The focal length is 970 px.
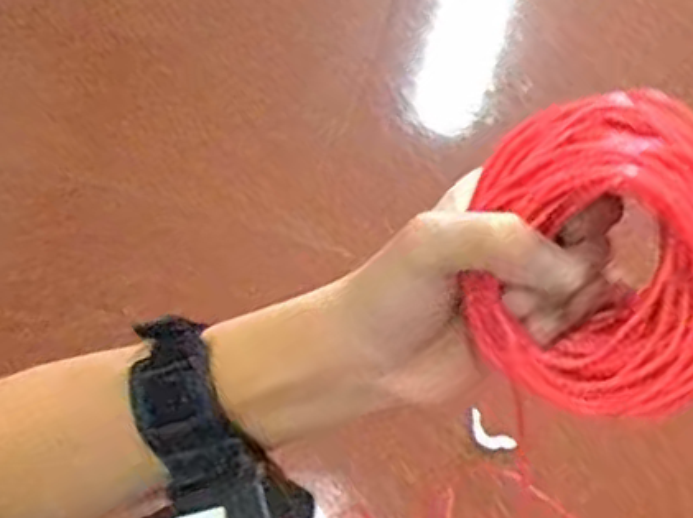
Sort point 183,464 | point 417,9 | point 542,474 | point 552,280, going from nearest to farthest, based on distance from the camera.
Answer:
point 552,280 → point 183,464 → point 542,474 → point 417,9

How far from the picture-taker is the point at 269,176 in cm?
136.4

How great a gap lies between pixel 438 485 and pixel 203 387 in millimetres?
727

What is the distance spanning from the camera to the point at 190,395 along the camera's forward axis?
0.38 metres

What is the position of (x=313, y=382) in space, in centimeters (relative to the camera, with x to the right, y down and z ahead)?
(-1.2, 4.5, 36.1)

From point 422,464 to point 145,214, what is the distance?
20.23 inches

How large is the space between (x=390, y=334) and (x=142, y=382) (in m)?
0.11

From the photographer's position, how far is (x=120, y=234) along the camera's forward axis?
1.24 metres

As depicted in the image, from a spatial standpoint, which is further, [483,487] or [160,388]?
[483,487]

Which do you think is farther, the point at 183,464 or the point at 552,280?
the point at 183,464

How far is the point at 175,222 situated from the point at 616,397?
1075 millimetres

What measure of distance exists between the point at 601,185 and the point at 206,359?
16.5cm

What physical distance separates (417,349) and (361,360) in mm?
21

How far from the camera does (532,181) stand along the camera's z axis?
1.009 feet

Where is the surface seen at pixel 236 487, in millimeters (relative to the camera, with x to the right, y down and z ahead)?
(-42, 85, 367)

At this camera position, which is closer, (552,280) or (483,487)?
(552,280)

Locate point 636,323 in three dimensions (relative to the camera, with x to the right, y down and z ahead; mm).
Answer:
(89, 19, 311)

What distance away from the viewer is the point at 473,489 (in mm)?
1085

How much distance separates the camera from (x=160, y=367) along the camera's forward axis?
38.4cm

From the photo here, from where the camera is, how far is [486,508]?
3.551 ft

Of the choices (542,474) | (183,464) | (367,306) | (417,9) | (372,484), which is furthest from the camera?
(417,9)

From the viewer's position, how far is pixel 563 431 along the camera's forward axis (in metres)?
1.19

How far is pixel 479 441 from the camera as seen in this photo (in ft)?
3.85
